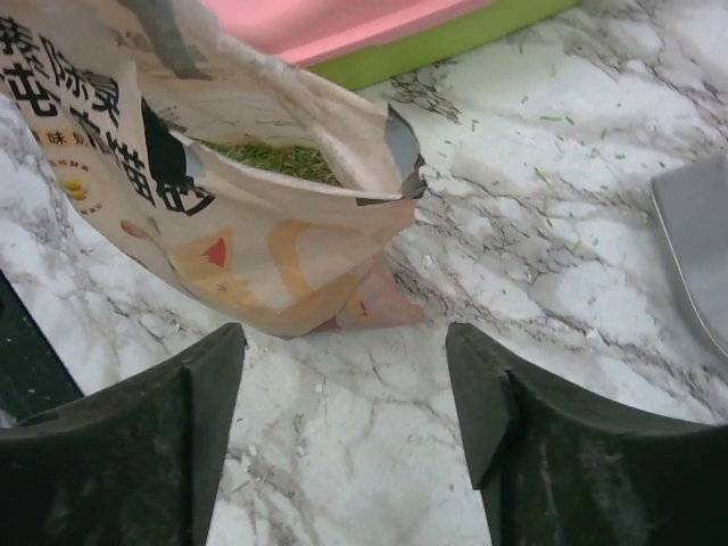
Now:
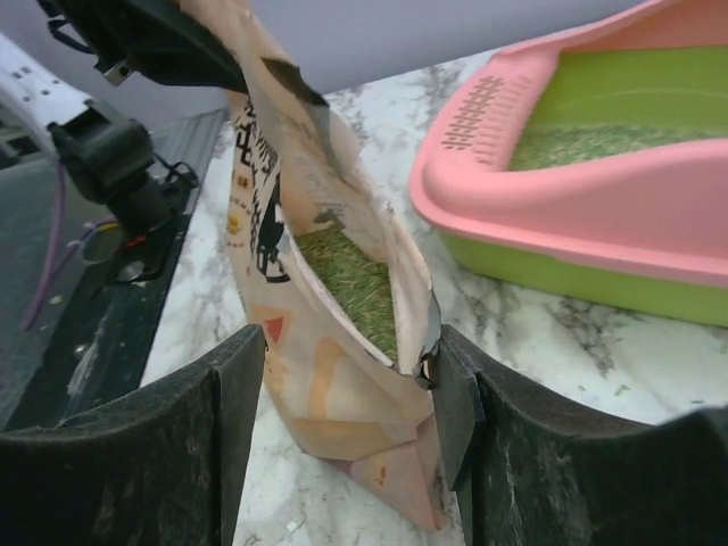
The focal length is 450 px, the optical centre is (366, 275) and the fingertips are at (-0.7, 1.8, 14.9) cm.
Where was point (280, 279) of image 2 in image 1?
[203, 204]
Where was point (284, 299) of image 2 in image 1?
[216, 220]
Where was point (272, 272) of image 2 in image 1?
[190, 203]
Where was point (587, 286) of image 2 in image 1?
[409, 55]
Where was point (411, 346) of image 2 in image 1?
[374, 180]
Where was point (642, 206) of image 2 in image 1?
out of view
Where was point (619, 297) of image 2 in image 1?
[435, 51]
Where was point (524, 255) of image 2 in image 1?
[344, 59]
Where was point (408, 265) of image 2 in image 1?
[342, 108]
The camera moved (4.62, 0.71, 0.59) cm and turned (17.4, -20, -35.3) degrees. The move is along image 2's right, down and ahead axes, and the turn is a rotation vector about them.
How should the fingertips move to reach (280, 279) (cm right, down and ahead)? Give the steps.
Match in image 1: (203, 204)
Lens distortion: small
Corrected for the turn = (203, 204) rotated by (-17.4, 20, 35.3) degrees = (386, 305)
Parallax in x = 386 − 280 = 106 px
Pixels from centre = 386 − 366 = 20 px
Depth = (focal length × move right − pixels from centre × move ahead) ÷ parallax = (450 × 4.62 − 20 × 0.59) ÷ 106 = (2079 − 11.8) ÷ 106 = 2067.2 ÷ 106 = 19.5 cm
Right of the camera = (x − centre x) × depth ÷ focal length = (280 − 366) × 19.5 ÷ 450 = -3.7 cm
Down from the camera = (y − centre y) × depth ÷ focal length = (279 − 275) × 19.5 ÷ 450 = 0.2 cm
Offset = (right, down, depth) − fingertips = (-3.7, 0.2, 19.5) − (-0.7, 1.8, 14.9) = (-3.0, -1.6, 4.6) cm
Between the fingers? no
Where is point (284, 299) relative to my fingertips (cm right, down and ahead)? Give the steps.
Match in image 1: (216, 220)
Lens distortion: small
Corrected for the turn = (216, 220) rotated by (-17.4, 20, 35.3) degrees = (386, 323)
Parallax in x = 386 − 284 = 102 px
Pixels from centre = 386 − 366 = 20 px
Depth = (focal length × move right − pixels from centre × move ahead) ÷ parallax = (450 × 4.62 − 20 × 0.59) ÷ 102 = (2079 − 11.8) ÷ 102 = 2067.2 ÷ 102 = 20.3 cm
Right of the camera = (x − centre x) × depth ÷ focal length = (284 − 366) × 20.3 ÷ 450 = -3.7 cm
Down from the camera = (y − centre y) × depth ÷ focal length = (299 − 275) × 20.3 ÷ 450 = 1.1 cm
Offset = (right, down, depth) − fingertips = (-3.7, 1.1, 20.3) − (-0.7, 1.8, 14.9) = (-3.0, -0.7, 5.4) cm
Between the fingers? no
